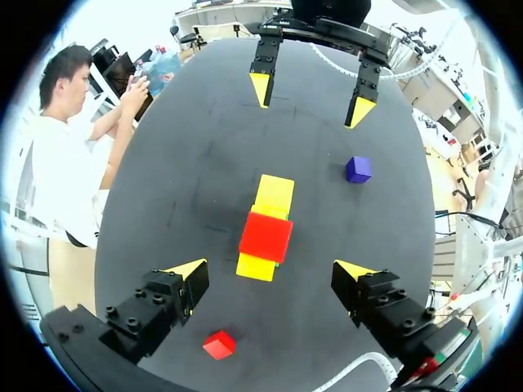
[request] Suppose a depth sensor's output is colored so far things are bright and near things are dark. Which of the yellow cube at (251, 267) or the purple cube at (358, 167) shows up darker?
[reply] the yellow cube
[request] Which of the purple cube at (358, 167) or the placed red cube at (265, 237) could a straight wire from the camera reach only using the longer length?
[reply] the purple cube
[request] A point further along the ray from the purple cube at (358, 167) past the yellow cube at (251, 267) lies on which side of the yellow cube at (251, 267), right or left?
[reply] left
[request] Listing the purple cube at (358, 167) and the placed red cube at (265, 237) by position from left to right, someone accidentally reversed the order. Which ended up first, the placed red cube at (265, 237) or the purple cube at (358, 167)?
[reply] the purple cube
